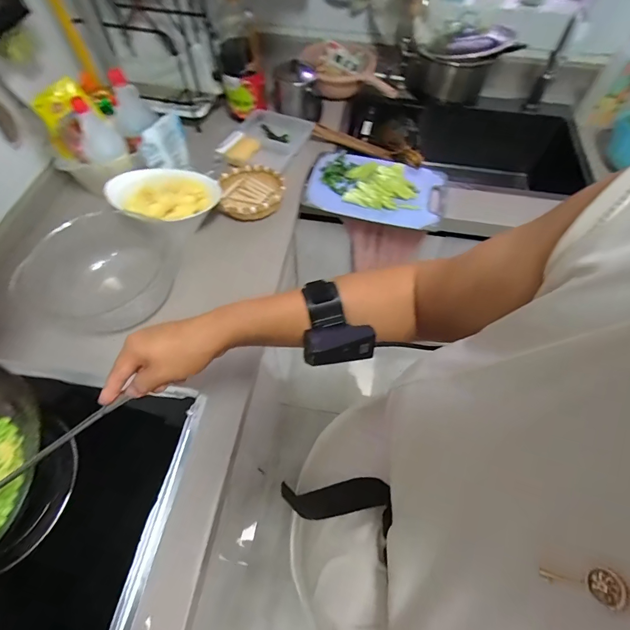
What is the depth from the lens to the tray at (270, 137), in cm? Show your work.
Edge pixels: (215, 152), (313, 124)
Physical size across the view ~ 26.1 cm
Apparent size = sqrt((313 - 215)**2 + (152 - 124)**2) = 102 px
Focal length ~ 360 px
Depth = focal length * physical size / apparent size = 360 * 26.1 / 102 = 92.1 cm
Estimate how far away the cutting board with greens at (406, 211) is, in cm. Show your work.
Edge pixels: (309, 178), (442, 203)
Physical size across the view ~ 32.7 cm
Apparent size = sqrt((442 - 309)**2 + (203 - 178)**2) = 135 px
Depth = focal length * physical size / apparent size = 360 * 32.7 / 135 = 87.2 cm
